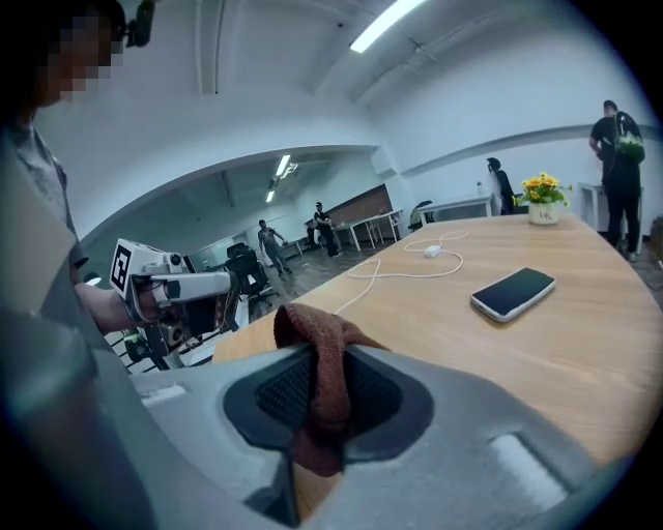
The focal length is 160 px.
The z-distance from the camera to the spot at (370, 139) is 2.38 m.
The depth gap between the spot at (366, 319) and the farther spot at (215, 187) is 3.61 m.
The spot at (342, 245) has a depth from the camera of 5.29 m.
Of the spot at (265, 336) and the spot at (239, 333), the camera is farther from the spot at (239, 333).
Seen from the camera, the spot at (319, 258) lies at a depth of 4.74 m.
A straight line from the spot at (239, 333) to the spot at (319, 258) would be 4.38 m long.
